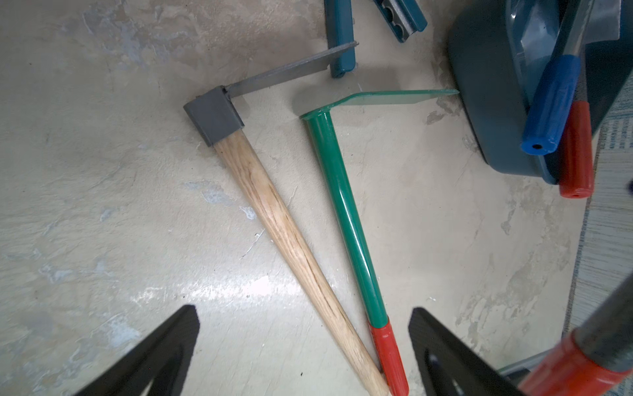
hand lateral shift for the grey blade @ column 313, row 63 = 0.2 in to the right.
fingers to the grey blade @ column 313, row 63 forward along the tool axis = 5.6 in.
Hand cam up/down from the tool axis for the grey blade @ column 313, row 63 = Up.
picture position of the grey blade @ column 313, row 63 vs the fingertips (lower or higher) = Higher.
